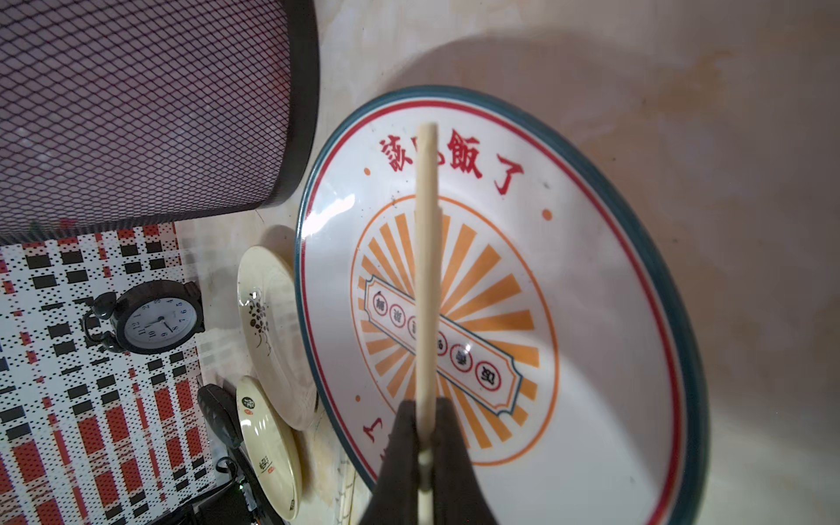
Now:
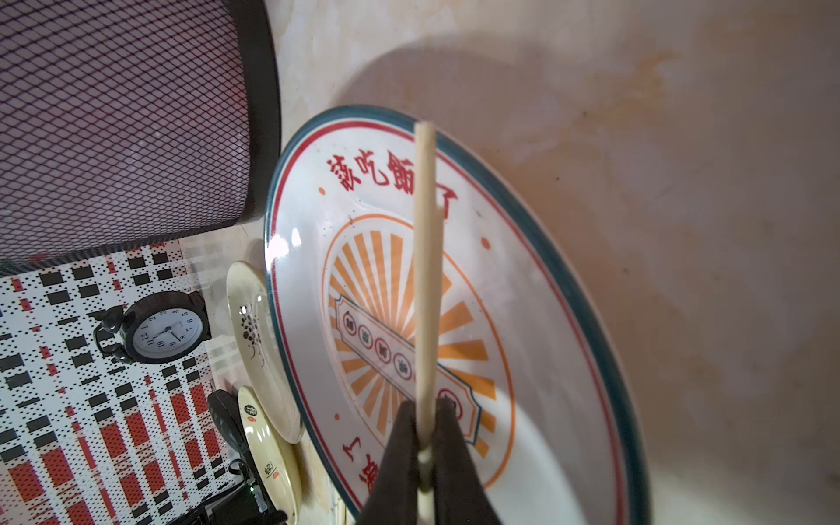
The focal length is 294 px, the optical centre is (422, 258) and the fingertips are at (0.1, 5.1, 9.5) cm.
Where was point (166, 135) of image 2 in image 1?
[208, 113]
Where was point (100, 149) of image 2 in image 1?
[146, 121]
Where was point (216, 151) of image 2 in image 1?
[255, 131]
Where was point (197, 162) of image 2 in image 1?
[236, 140]
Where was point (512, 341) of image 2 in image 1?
[562, 308]
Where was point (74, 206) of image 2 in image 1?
[113, 176]
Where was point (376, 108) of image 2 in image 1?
[447, 88]
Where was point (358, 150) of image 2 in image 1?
[417, 130]
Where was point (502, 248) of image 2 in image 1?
[565, 218]
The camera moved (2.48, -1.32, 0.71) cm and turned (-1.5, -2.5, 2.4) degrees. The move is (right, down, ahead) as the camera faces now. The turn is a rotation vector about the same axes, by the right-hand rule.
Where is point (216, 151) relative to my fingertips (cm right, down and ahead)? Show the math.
In image 1: (255, 131)
Lens distortion: small
Without the rotation = (255, 131) rotated by (1.5, 2.5, -2.4) degrees = (265, 132)
Shift in x = 265 − 216 = 49 px
Pixels from centre = 265 − 422 = -157 px
Depth = (focal length × move right − pixels from centre × move ahead) ÷ shift = (294 × 2.48 − (-157) × 0.71) ÷ 49 = (729.12 − (-111.47)) ÷ 49 = 840.59 ÷ 49 = 17.2 cm
Right of the camera ≈ -12.1 cm
Down from the camera ≈ -5.8 cm
Offset = (right, down, depth) − fingertips = (-12.1, -5.8, 17.2) − (0.1, 5.1, 9.5) = (-12.2, -10.9, 7.7) cm
Between the fingers? no
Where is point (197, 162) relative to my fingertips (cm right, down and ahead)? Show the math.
In image 1: (236, 140)
Lens distortion: small
Without the rotation = (236, 140) rotated by (1.5, 2.5, -2.4) degrees = (247, 142)
Shift in x = 247 − 197 = 50 px
Pixels from centre = 247 − 422 = -175 px
Depth = (focal length × move right − pixels from centre × move ahead) ÷ shift = (294 × 2.48 − (-175) × 0.71) ÷ 50 = (729.12 − (-124.25)) ÷ 50 = 853.37 ÷ 50 = 17.1 cm
Right of the camera ≈ -13.2 cm
Down from the camera ≈ -5.2 cm
Offset = (right, down, depth) − fingertips = (-13.2, -5.2, 17.1) − (0.1, 5.1, 9.5) = (-13.3, -10.3, 7.6) cm
Between the fingers? no
